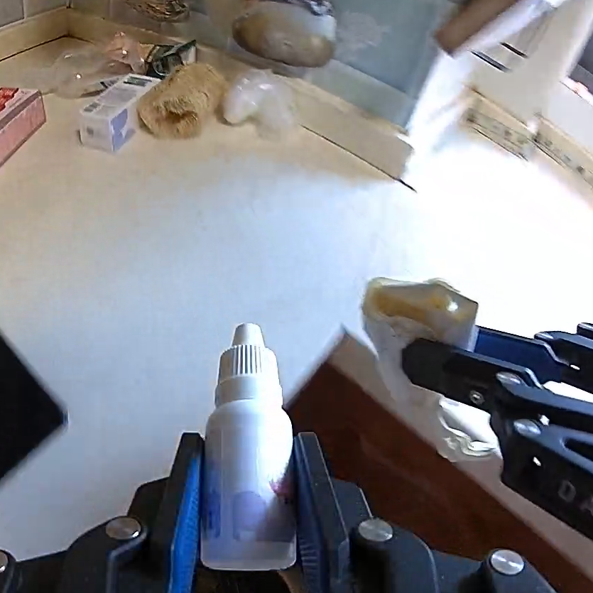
Relative to the small white dropper bottle, is the loofah closer to or farther from the camera?
farther
Is the small white dropper bottle more than 1 centimetre in width?
yes
in the picture, is the loofah down or up relative to the small white dropper bottle?
up
